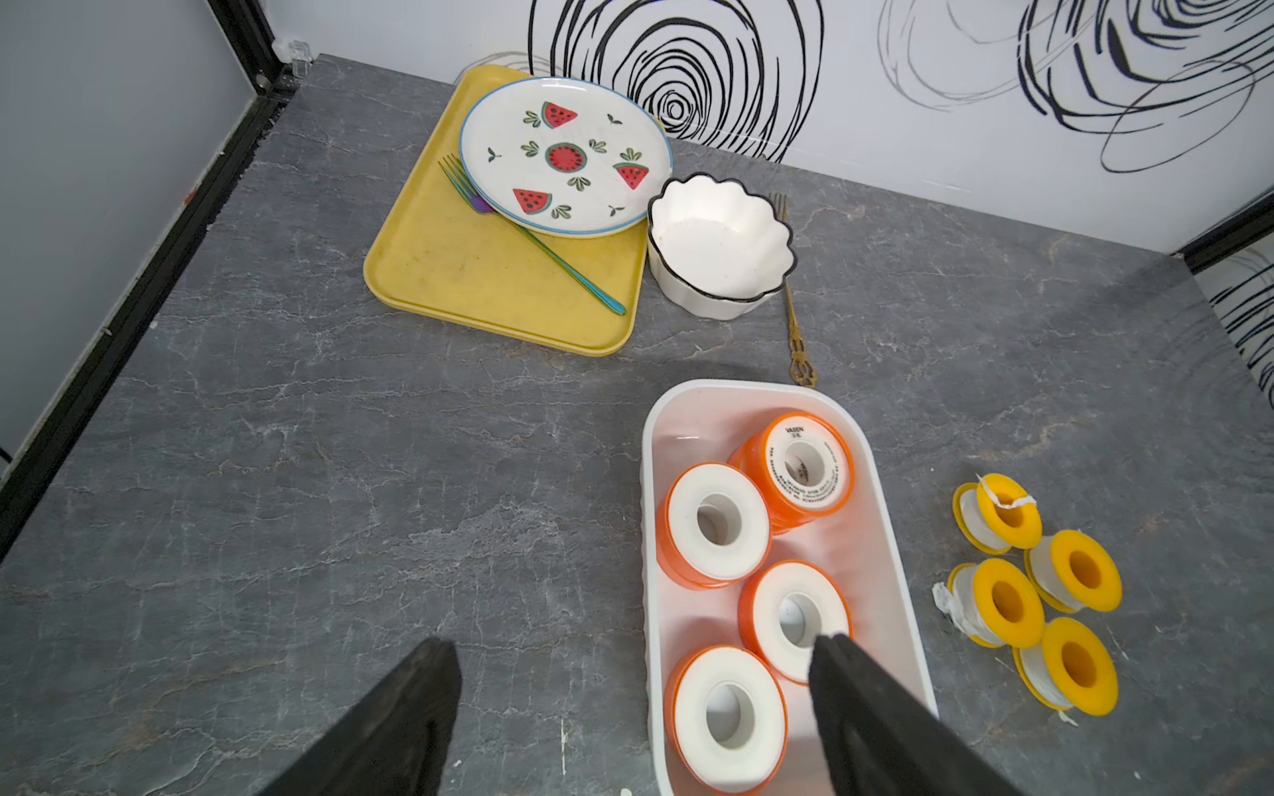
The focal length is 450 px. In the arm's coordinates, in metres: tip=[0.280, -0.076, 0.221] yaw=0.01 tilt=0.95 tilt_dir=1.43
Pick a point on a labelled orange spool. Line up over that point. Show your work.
Labelled orange spool: pixel (798, 462)
Where the gripper would land: (564, 645)
Error right in the image ≈ 0.156 m
Error up in the image ≈ 0.109 m
Image right, in the arm's axes = (cos(yaw), sin(yaw)) = (cos(0.01), sin(0.01)) = (1.000, 0.010)
Image up, in the arm's axes = (-sin(yaw), cos(yaw)) = (-0.010, 1.000)
Move = error right × image right + error up × image up = 0.156 × (1.000, 0.010) + 0.109 × (-0.010, 1.000) = (0.155, 0.111) m
New position = tip + move = (0.280, -0.076) + (0.155, 0.111) = (0.435, 0.035) m
Length of the move = √(0.155² + 0.111²) = 0.191 m
Lined up to begin with (within 0.02 m)? 0.191 ≥ 0.02, so no
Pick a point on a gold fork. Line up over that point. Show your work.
Gold fork: pixel (803, 371)
Where the gripper would land: (564, 645)
Error right in the image ≈ 0.203 m
Error up in the image ≈ 0.208 m
Image right, in the arm's axes = (cos(yaw), sin(yaw)) = (cos(0.01), sin(0.01)) = (1.000, 0.010)
Image up, in the arm's axes = (-sin(yaw), cos(yaw)) = (-0.010, 1.000)
Move = error right × image right + error up × image up = 0.203 × (1.000, 0.010) + 0.208 × (-0.010, 1.000) = (0.201, 0.210) m
New position = tip + move = (0.280, -0.076) + (0.201, 0.210) = (0.481, 0.134) m
Length of the move = √(0.201² + 0.210²) = 0.291 m
Lined up to begin with (within 0.02 m)? 0.291 ≥ 0.02, so no
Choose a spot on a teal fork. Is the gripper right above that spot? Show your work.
Teal fork: pixel (448, 164)
Where the gripper would land: (564, 645)
Error right in the image ≈ -0.132 m
Error up in the image ≈ 0.375 m
Image right, in the arm's axes = (cos(yaw), sin(yaw)) = (cos(0.01), sin(0.01)) = (1.000, 0.010)
Image up, in the arm's axes = (-sin(yaw), cos(yaw)) = (-0.010, 1.000)
Move = error right × image right + error up × image up = -0.132 × (1.000, 0.010) + 0.375 × (-0.010, 1.000) = (-0.136, 0.374) m
New position = tip + move = (0.280, -0.076) + (-0.136, 0.374) = (0.144, 0.298) m
Length of the move = √((-0.136)² + 0.374²) = 0.398 m
Lined up (within 0.02 m)? 0.398 ≥ 0.02, so no
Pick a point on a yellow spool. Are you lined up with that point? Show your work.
Yellow spool: pixel (1068, 659)
Where the gripper would land: (564, 645)
Error right in the image ≈ 0.375 m
Error up in the image ≈ -0.011 m
Image right, in the arm's axes = (cos(yaw), sin(yaw)) = (cos(0.01), sin(0.01)) = (1.000, 0.010)
Image up, in the arm's axes = (-sin(yaw), cos(yaw)) = (-0.010, 1.000)
Move = error right × image right + error up × image up = 0.375 × (1.000, 0.010) + (-0.011) × (-0.010, 1.000) = (0.375, -0.007) m
New position = tip + move = (0.280, -0.076) + (0.375, -0.007) = (0.655, -0.083) m
Length of the move = √(0.375² + (-0.007)²) = 0.375 m
Lined up (within 0.02 m)? 0.375 ≥ 0.02, so no
